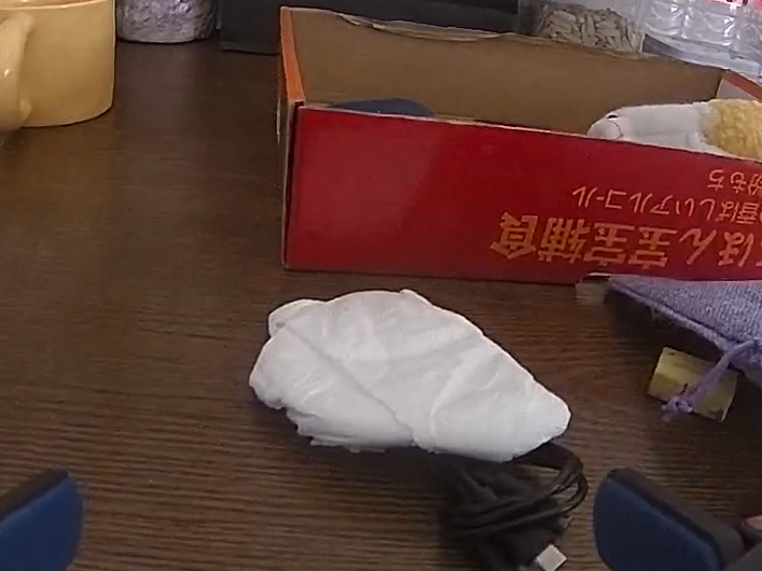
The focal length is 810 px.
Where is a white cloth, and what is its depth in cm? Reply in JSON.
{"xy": [371, 368], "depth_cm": 24.8}
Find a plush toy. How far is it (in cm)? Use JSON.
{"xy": [718, 125], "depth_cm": 38.8}
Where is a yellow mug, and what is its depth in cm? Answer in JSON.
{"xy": [41, 47], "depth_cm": 43.8}
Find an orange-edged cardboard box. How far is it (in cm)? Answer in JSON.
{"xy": [490, 189], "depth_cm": 31.9}
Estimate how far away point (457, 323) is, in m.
0.276
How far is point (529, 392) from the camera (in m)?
0.231
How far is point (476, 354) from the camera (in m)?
0.256
